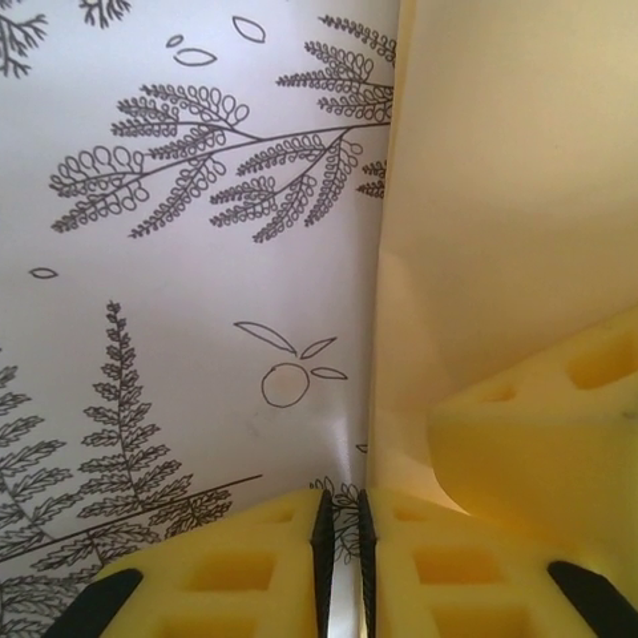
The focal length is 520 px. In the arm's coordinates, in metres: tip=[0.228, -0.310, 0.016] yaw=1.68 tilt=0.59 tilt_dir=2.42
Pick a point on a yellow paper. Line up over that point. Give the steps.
Yellow paper: at (560, 138)
Spot straight below the gripper: (339, 503)
Error right in the image: about 0.026 m
Error up in the image: about 0.063 m
Image right, in the arm's axes = (cos(yaw), sin(yaw)) = (cos(1.68), sin(1.68)) = (-0.109, 0.994)
Image up, in the arm's axes = (-sin(yaw), cos(yaw)) = (-0.994, -0.109)
Move = error right * image right + error up * image up = 0.026 * (-0.109, 0.994) + 0.063 * (-0.994, -0.109) = (-0.065, 0.019) m
Target = tip + move = (0.228, -0.310) + (-0.065, 0.019) = (0.163, -0.291) m
Distance to move = sqrt((-0.065)^2 + 0.019^2) = 0.068 m
Already lined up (within 0.02 m)? 0.068 >= 0.02, so no
